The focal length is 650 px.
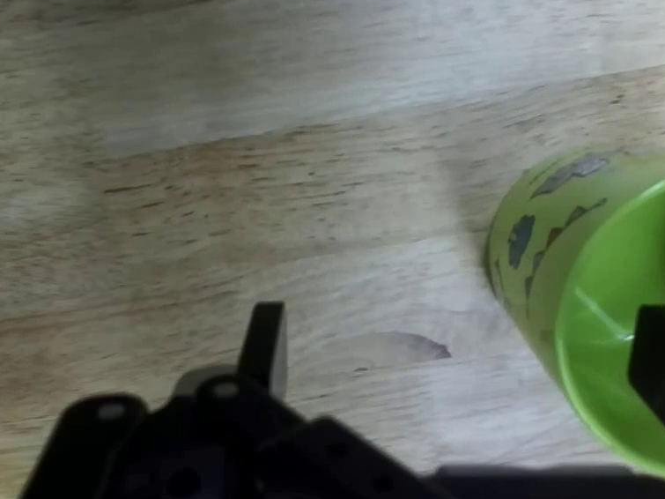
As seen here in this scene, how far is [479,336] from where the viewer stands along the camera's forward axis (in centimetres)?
26.4

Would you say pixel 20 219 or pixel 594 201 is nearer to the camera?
pixel 594 201

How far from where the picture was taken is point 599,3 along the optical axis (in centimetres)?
23.5

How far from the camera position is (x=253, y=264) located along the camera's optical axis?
0.261 meters

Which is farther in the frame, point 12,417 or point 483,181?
point 12,417

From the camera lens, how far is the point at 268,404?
112mm

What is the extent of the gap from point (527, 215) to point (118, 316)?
0.168 meters

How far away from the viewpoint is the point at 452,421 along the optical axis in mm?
272

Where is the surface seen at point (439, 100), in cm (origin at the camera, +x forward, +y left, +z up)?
(24.5, -4.1, 5.6)

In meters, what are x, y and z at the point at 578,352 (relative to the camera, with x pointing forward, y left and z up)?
(0.240, -0.092, -0.038)

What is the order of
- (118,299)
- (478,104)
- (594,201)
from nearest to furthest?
(594,201) < (478,104) < (118,299)

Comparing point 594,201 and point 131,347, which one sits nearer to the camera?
point 594,201

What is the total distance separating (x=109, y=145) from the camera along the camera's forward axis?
0.254 meters

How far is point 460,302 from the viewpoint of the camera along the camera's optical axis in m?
0.261

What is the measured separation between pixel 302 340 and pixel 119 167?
0.331 ft

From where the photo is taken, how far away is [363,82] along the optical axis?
245 mm

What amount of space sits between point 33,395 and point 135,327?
0.055 m

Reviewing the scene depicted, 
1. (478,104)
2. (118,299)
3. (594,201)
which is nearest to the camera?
(594,201)

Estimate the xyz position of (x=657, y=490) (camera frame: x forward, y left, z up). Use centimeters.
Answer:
(9.3, -4.7, -3.5)

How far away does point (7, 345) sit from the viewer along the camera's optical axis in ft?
0.897

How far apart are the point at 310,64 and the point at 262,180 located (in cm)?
4.8

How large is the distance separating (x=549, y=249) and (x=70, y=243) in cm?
18.6

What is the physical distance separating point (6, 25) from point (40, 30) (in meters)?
0.013
